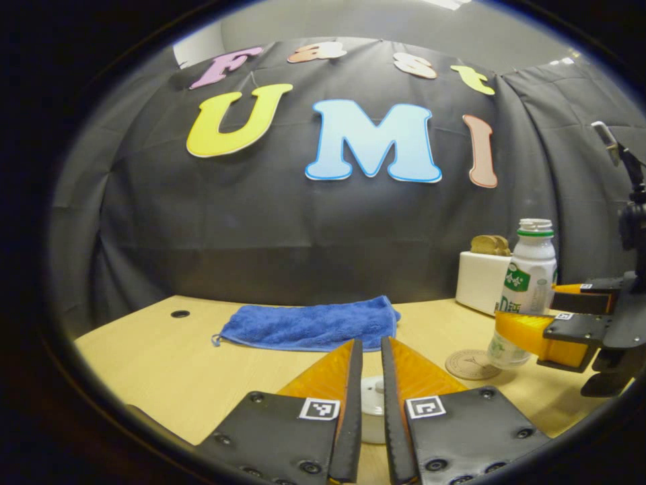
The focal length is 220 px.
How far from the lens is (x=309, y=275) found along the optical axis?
545 millimetres

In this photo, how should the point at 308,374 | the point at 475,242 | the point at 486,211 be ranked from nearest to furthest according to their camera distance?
the point at 308,374 < the point at 475,242 < the point at 486,211

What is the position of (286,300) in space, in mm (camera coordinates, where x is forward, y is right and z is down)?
(553, -102, 176)

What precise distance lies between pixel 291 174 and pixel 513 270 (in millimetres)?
550

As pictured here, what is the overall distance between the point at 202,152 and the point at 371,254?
608 millimetres

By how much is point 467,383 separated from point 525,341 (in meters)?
0.13

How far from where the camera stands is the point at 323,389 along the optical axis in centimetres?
6.9

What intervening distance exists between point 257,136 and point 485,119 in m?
0.85

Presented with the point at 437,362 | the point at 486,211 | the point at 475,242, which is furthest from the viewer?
the point at 486,211

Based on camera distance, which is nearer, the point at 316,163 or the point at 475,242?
the point at 475,242

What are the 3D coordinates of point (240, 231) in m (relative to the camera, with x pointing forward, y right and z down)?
(0.552, -0.228, -0.034)

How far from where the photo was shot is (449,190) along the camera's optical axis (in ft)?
1.73

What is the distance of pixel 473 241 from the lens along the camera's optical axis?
45.8 centimetres

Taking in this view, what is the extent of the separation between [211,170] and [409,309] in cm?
72.1

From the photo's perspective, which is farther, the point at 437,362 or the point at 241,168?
the point at 241,168

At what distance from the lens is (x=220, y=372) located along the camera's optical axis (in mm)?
236

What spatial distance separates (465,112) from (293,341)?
99.0cm

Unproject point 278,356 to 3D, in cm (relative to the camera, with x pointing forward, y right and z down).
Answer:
(31.0, -8.5, 21.5)

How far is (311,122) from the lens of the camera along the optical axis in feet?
1.84

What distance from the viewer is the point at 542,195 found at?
1.594 ft

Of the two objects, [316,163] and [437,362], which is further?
[316,163]

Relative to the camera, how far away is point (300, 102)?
1.865ft

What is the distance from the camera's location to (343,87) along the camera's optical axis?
56.7cm
